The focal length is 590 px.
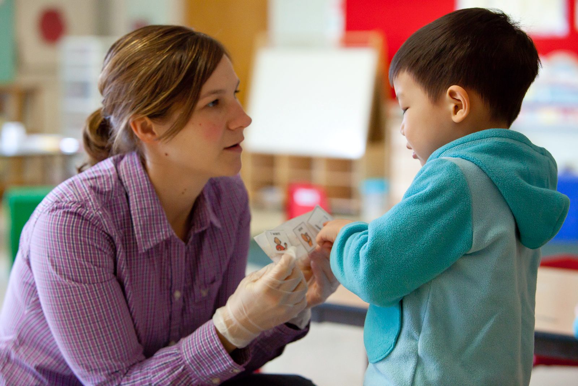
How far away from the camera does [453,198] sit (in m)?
0.93

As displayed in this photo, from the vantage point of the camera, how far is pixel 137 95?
133 centimetres

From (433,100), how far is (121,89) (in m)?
0.71

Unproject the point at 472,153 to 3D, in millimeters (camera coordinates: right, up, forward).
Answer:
(298, 65, 963)

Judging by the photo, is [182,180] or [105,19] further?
[105,19]

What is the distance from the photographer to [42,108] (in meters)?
7.57

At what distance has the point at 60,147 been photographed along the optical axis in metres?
5.45

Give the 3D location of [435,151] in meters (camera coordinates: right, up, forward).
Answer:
(0.25, 0.07, 1.03)

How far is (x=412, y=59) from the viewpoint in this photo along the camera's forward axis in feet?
3.40

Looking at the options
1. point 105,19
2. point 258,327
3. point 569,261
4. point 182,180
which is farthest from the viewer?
point 105,19

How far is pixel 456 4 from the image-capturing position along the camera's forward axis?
625 cm

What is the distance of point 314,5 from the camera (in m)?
7.03

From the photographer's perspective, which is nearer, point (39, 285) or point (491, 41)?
point (491, 41)

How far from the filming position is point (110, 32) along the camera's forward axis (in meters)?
7.92

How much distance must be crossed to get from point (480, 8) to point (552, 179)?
34 cm

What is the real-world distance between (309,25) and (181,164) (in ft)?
19.8

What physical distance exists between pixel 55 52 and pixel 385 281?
298 inches

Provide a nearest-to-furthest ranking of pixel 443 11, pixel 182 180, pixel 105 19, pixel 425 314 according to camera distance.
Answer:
pixel 425 314
pixel 182 180
pixel 443 11
pixel 105 19

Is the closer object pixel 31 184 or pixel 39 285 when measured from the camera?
pixel 39 285

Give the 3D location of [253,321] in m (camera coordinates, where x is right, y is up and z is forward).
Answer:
(-0.07, -0.26, 1.21)

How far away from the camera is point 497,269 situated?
96cm

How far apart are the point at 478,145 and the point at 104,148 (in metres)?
0.98

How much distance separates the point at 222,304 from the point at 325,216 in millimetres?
409
